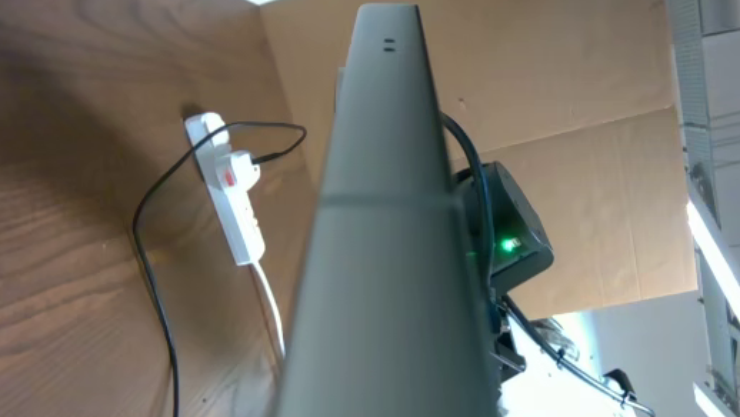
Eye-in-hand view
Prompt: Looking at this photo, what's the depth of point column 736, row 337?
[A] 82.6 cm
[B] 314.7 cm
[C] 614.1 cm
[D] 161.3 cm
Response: B

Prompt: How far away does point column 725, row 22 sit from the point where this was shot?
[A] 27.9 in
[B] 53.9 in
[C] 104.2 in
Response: C

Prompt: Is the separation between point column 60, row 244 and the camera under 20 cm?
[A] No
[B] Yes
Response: A

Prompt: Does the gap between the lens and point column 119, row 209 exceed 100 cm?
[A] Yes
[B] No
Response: B

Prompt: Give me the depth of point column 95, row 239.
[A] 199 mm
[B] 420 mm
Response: B

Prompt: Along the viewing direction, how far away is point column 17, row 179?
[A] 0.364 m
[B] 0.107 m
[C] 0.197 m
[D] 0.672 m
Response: A

